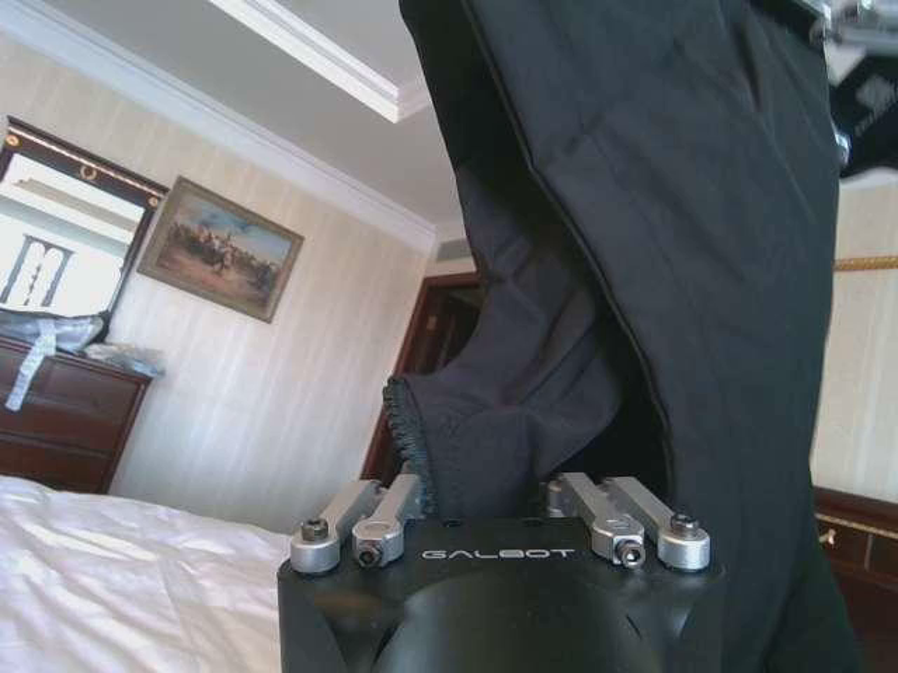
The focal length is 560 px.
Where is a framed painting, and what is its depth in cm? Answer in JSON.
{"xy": [213, 248], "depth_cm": 334.3}
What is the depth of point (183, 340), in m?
3.269
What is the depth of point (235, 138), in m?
3.399
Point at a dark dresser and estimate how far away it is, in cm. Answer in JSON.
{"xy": [63, 442], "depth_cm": 253.4}
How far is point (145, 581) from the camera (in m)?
0.995
